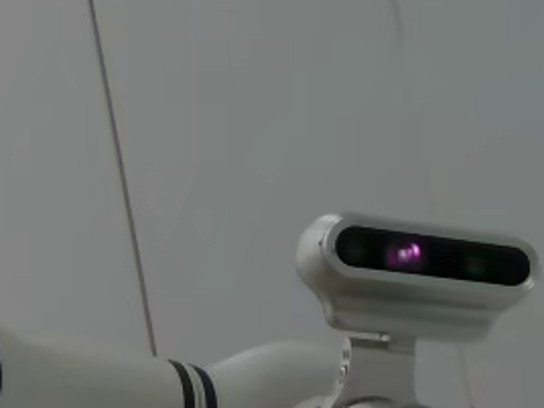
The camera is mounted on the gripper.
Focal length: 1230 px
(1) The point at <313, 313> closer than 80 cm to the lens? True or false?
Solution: false
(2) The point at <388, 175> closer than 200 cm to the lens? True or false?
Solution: true
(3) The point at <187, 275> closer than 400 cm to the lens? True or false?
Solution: true
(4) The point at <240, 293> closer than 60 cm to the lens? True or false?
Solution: false
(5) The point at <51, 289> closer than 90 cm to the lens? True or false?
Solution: false
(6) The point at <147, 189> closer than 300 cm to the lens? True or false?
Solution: true
